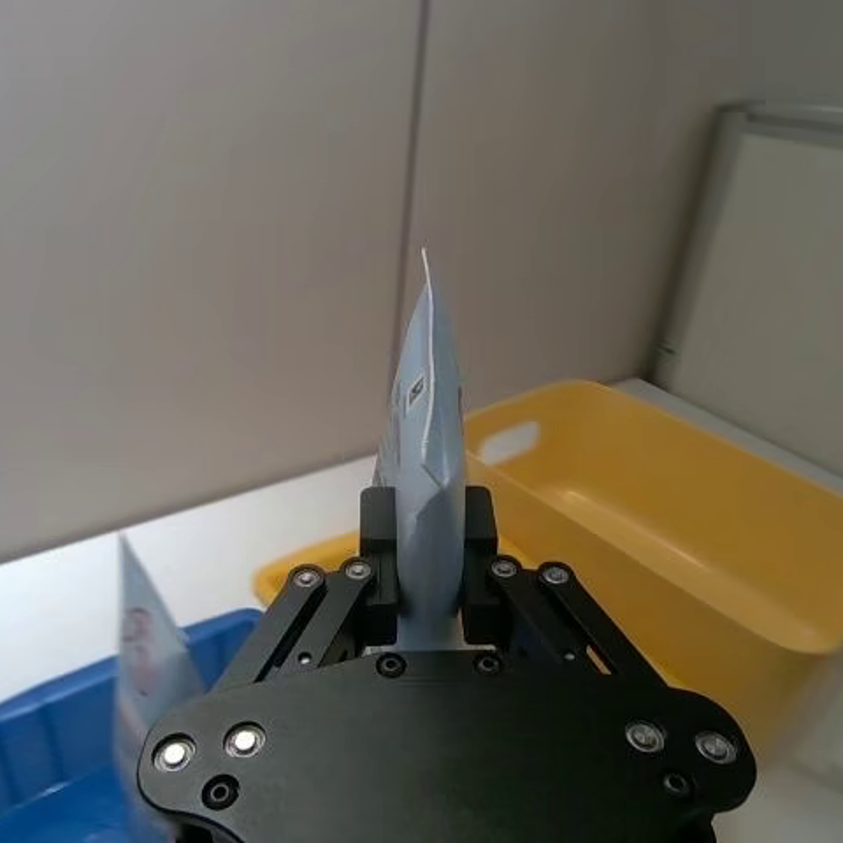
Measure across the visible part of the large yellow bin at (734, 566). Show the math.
Physical size ≈ 28.8 cm
Opposite edges: (531, 391), (837, 647)
Size in the image = √((837 - 531)² + (647 - 391)²) = 399 px
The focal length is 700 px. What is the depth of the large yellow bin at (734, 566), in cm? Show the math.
Distance = focal length · physical size / size in the image = 700 · 28.8 / 399 = 50.5 cm
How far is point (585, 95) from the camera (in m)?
0.631
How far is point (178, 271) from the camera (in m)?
0.469
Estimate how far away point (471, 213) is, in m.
0.610
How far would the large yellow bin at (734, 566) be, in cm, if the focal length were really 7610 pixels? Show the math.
Distance = focal length · physical size / size in the image = 7610 · 28.8 / 399 = 549.3 cm
